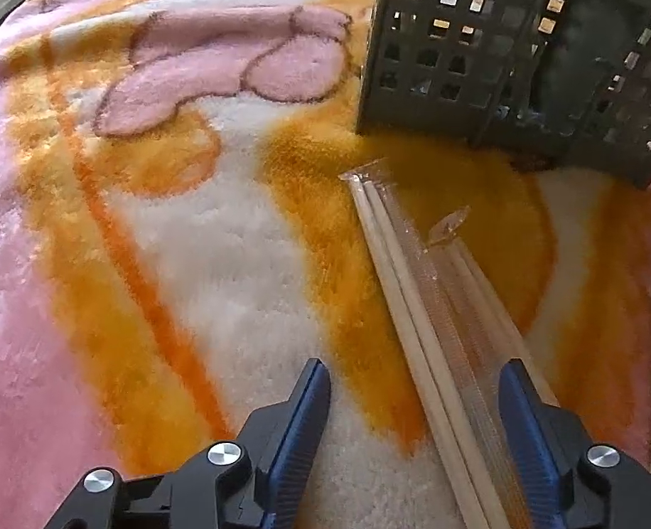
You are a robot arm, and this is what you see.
the surface at [175, 358] camera depth ... 5 inches
real distance the surface at [570, 189] to the surface at [175, 358] ... 7 inches
spatial distance the surface at [234, 338] to the surface at [477, 16] ... 6 inches
depth order the surface at [222, 7] vs the surface at [570, 189] - farther ... the surface at [222, 7]
viewer distance to the surface at [534, 60] ... 6 inches
sensor-to-surface at [234, 338] distance ... 5 inches
measured depth of the surface at [327, 293] ... 5 inches
the surface at [477, 16] z distance from camera ... 6 inches
